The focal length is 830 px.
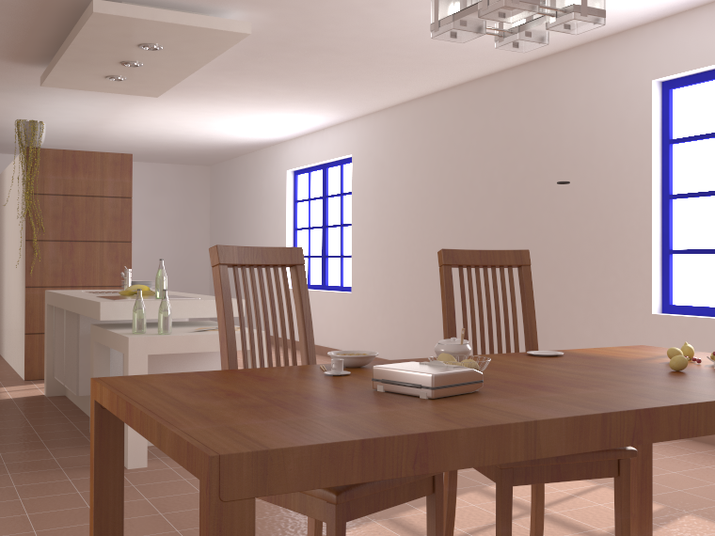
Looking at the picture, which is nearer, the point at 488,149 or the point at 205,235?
the point at 488,149

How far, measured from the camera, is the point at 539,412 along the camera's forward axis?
1.53 metres

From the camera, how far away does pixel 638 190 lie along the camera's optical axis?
17.0 feet

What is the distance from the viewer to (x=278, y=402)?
1.63 meters

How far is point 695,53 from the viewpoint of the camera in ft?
15.8

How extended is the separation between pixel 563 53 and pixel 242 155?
6.46 metres

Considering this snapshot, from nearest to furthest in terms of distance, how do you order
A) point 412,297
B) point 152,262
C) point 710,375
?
point 710,375, point 412,297, point 152,262

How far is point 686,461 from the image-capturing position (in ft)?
14.1

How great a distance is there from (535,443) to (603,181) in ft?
14.1

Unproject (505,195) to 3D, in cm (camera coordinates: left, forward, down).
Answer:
(-113, 636, -56)

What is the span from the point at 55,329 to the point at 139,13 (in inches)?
107

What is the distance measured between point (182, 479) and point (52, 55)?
138 inches

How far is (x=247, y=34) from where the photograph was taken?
4.89 m

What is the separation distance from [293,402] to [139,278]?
11093mm

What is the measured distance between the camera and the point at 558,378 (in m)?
1.99

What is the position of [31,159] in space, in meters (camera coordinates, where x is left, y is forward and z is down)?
(2.77, 7.10, -0.93)

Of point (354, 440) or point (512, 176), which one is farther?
point (512, 176)

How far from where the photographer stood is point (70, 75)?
236 inches

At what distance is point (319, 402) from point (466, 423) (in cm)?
33

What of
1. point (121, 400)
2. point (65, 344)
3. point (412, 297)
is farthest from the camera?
point (412, 297)

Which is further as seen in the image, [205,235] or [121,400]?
[205,235]

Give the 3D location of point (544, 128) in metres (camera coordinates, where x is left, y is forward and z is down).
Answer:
(-1.34, 5.97, -1.00)

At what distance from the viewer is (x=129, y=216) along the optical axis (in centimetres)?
755
